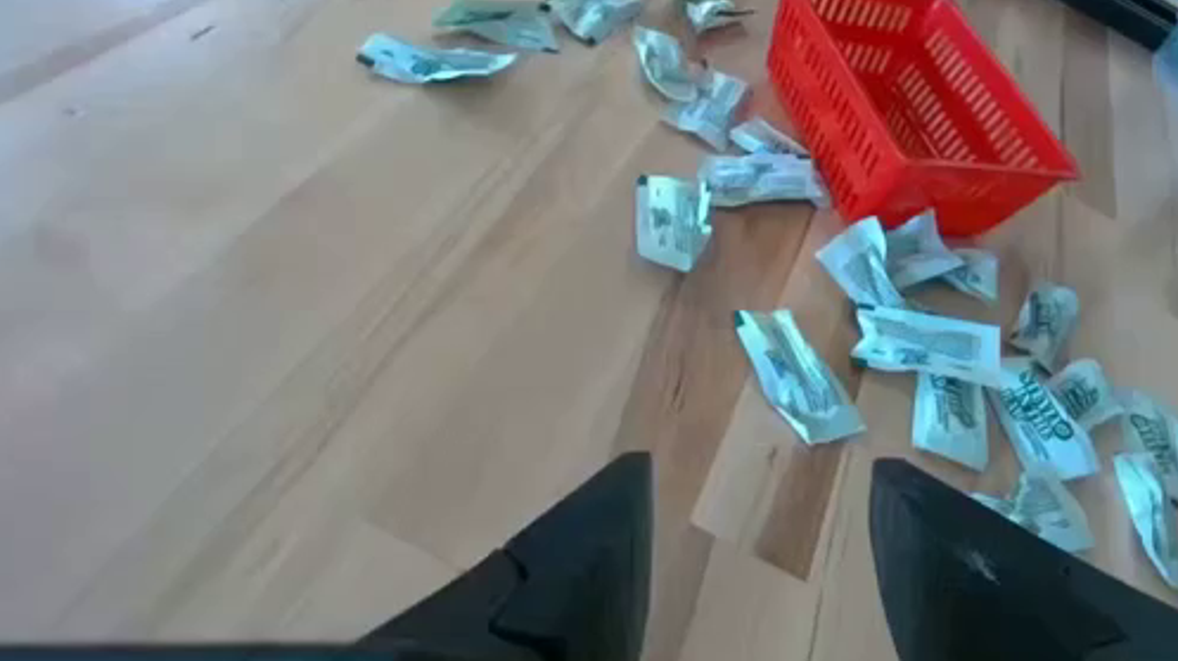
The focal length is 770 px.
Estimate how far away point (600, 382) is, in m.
0.271
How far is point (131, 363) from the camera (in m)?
0.219
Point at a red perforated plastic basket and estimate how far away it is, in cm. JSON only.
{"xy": [925, 133], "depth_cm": 43.7}
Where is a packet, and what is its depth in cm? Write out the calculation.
Pixel: (804, 392)
Opposite edges: (746, 311), (838, 438)
Size in pixels = sqrt((838 - 746)**2 + (438 - 311)**2) = 157 px
Actual size ~ 6.3 cm
Depth = focal length * actual size / size in pixels = 770 * 6.3 / 157 = 30.9 cm
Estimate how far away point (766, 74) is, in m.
0.426
